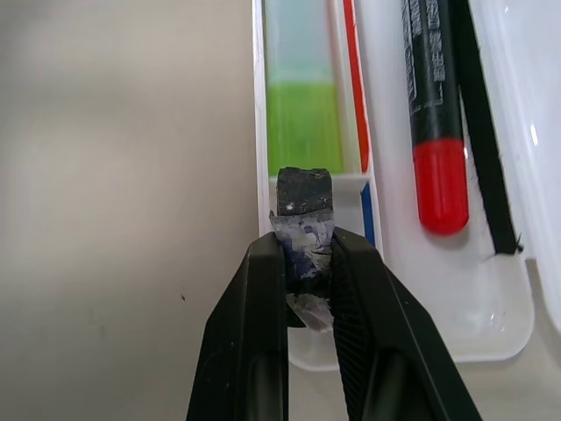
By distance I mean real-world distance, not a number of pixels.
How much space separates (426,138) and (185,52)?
11.4 centimetres

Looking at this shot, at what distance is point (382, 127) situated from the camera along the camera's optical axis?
0.142 meters

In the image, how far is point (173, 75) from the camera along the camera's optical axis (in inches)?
6.23

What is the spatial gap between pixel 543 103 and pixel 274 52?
102 millimetres

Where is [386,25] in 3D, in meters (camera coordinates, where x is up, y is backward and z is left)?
(0.082, -0.153, -0.049)

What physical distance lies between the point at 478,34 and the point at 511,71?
0.020 metres

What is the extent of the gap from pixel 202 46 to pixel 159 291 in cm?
11.3

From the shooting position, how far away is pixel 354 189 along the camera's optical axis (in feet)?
0.436

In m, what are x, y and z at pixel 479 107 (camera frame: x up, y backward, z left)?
(0.040, -0.134, -0.079)

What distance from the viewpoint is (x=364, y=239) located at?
8.9 cm

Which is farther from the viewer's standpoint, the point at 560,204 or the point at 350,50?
the point at 350,50

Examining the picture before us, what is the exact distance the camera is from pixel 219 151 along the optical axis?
15.0cm

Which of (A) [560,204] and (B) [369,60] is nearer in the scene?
(A) [560,204]

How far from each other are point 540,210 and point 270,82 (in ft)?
0.357

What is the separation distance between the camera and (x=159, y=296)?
134 millimetres

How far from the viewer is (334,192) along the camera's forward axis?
0.133 metres

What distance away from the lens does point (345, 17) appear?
0.148m

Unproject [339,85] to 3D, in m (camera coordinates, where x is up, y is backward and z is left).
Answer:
(0.051, -0.141, -0.026)

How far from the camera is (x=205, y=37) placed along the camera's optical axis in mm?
164

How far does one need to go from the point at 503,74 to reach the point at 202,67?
0.125 meters
